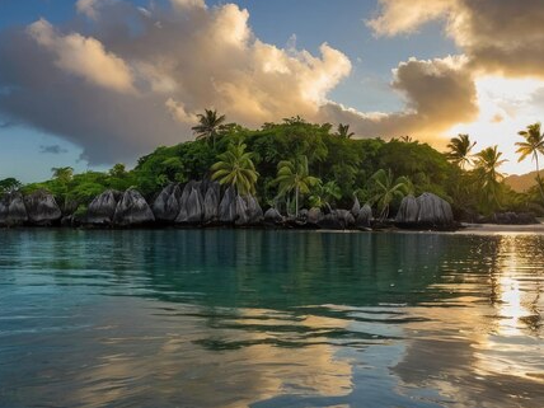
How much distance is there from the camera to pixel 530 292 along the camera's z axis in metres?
12.7

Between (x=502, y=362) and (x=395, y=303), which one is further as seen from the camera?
(x=395, y=303)

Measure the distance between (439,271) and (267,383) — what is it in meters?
14.7

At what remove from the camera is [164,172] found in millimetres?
76059

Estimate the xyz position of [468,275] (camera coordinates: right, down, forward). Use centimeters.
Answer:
(707, 259, 1713)

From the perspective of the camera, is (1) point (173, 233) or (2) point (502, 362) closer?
(2) point (502, 362)

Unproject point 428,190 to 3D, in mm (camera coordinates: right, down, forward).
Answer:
(25073, -2170, 76371)

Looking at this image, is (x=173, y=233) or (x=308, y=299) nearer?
(x=308, y=299)

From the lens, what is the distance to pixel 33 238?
143ft

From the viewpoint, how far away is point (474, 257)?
24.9 m

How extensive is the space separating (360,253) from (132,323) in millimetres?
19874

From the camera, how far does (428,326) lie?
8.50 meters

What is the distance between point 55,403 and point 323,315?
5.97 m

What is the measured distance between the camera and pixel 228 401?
183 inches

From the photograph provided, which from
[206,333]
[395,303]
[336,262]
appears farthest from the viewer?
[336,262]

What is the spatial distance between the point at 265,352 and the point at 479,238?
1752 inches

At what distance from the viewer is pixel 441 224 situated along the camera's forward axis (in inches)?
2567

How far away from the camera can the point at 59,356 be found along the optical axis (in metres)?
6.28

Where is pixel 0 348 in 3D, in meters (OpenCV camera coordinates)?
(-4.06, 2.17, 6.66)

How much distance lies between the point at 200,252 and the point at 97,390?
22.6m

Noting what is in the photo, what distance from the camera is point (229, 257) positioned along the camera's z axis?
78.6 feet

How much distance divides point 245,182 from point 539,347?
60.7m

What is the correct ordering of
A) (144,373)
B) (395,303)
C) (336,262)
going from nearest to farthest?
(144,373) → (395,303) → (336,262)
